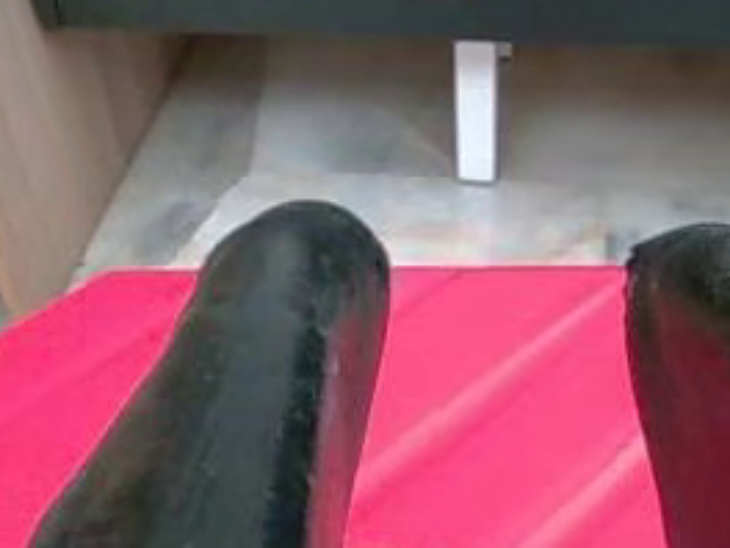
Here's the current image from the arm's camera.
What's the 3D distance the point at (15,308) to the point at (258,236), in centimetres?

~90.6 cm

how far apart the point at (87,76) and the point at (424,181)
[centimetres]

~33.0 cm

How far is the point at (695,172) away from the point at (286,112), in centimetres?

~43.3 cm

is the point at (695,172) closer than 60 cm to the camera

nope

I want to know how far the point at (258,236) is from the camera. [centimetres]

~8.7 cm

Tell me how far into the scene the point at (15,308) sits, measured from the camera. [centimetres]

~94.9 cm

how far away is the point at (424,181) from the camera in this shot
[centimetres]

~110.9 cm

